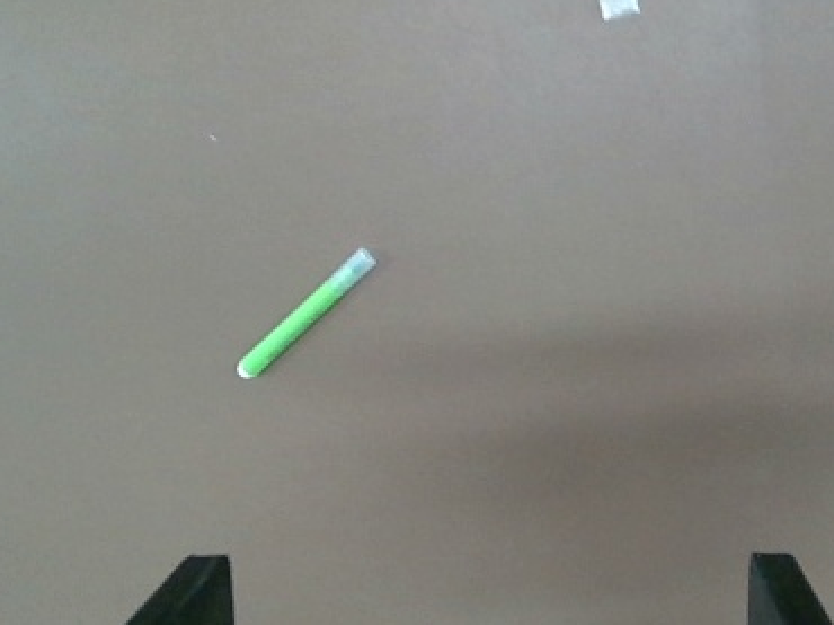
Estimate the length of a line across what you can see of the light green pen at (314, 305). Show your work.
Physical span ≈ 13.4 cm
Opposite edges: (240, 376), (370, 254)
Span in the image = sqrt((370 - 240)^2 + (376 - 254)^2) = 178 px
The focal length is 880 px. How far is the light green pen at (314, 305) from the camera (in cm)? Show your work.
Depth = focal length * physical span / span in the image = 880 * 13.4 / 178 = 66.2 cm
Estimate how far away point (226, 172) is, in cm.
63.1
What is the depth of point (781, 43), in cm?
58.3
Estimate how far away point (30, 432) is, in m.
0.672
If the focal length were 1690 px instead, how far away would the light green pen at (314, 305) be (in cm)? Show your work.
Depth = focal length * physical span / span in the image = 1690 * 13.4 / 178 = 127.2 cm
